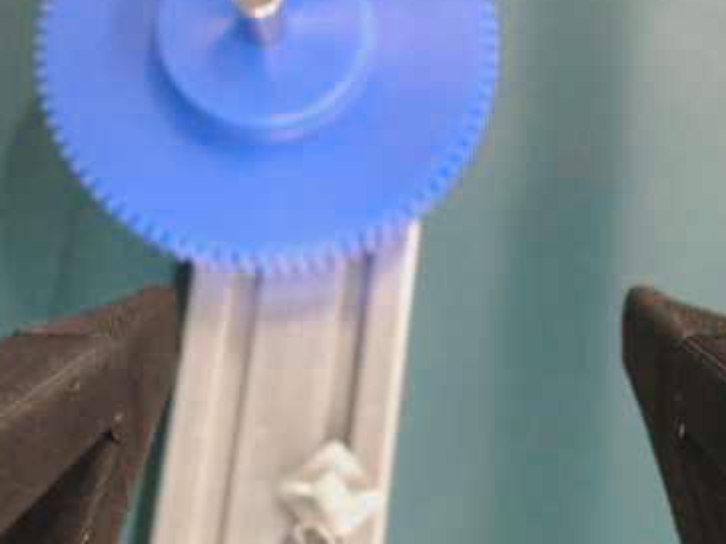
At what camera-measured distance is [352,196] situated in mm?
305

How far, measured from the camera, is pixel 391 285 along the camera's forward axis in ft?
1.068

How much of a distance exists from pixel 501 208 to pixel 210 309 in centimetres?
9.0

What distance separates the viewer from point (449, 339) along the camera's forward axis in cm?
34.9

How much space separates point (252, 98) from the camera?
0.297m

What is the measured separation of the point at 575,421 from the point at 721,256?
0.213 feet

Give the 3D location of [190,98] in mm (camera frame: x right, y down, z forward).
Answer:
(-40, -40, 297)

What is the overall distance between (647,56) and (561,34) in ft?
0.086

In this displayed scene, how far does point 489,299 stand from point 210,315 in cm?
7.9

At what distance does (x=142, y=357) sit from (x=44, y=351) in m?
0.018

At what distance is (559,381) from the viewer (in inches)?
13.65

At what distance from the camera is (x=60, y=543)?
136 mm

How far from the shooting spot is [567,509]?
0.338 meters

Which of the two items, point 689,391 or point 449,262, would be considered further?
point 449,262

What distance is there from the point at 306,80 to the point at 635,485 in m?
0.140

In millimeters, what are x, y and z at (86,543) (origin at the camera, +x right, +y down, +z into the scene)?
(-29, 29, 137)

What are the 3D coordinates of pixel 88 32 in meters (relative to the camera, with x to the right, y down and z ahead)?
(-0.066, -0.057, 0.308)

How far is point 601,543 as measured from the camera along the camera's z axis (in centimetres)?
33.6

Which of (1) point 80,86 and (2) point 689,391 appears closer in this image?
(2) point 689,391

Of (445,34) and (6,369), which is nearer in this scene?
(6,369)

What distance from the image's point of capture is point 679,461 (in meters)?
0.144
